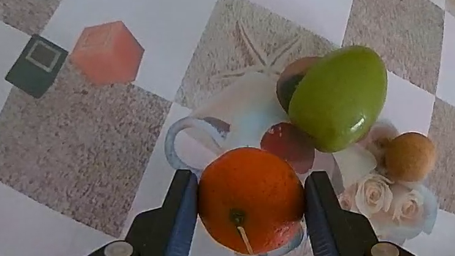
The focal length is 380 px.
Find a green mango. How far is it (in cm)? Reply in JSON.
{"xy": [338, 97], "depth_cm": 14.3}
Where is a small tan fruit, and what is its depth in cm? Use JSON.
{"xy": [409, 156], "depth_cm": 16.2}
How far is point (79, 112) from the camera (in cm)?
14.1
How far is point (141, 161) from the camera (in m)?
0.143
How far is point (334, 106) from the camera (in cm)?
14.2
